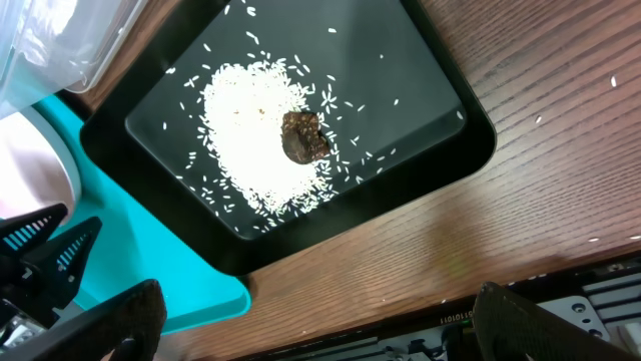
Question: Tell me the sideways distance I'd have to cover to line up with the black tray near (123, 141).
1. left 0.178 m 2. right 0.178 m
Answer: 1

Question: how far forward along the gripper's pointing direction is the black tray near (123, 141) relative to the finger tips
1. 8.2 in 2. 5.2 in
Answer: 1

